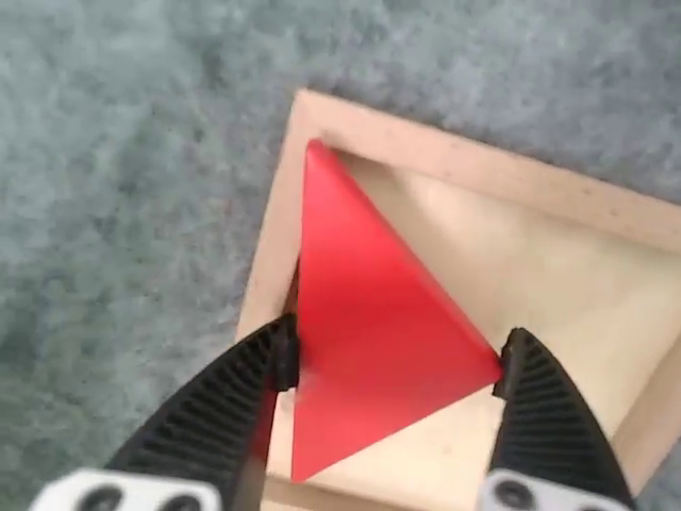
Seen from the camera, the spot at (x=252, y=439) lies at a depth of 9 cm.
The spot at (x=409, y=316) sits 11 cm from the camera.
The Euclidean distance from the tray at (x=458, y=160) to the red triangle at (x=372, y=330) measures 4 cm.
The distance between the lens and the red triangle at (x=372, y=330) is 11 cm.
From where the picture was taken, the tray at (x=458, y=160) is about 11 cm away.
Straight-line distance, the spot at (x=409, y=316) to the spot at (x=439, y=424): 5 cm.
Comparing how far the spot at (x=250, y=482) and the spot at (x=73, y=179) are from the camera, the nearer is the spot at (x=250, y=482).
